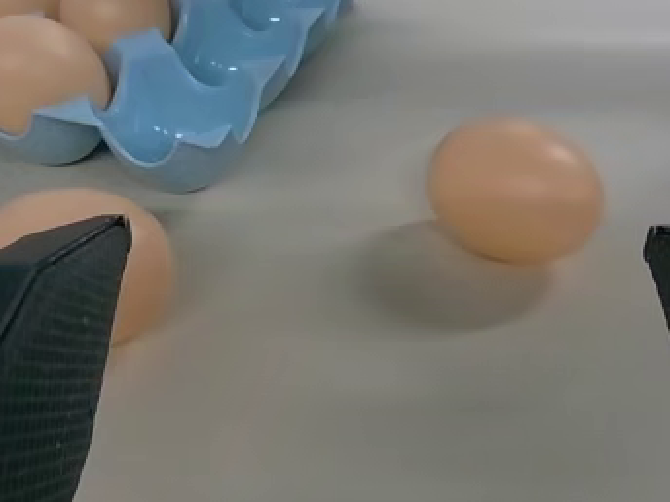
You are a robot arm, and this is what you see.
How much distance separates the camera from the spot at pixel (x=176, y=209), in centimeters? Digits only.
23.5
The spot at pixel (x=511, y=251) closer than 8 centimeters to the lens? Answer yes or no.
no
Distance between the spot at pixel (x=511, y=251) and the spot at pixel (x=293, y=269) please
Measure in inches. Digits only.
2.3
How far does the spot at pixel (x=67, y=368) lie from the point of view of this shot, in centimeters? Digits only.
8.2
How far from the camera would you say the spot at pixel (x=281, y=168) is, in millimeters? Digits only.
256
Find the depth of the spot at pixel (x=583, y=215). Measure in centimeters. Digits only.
19.5
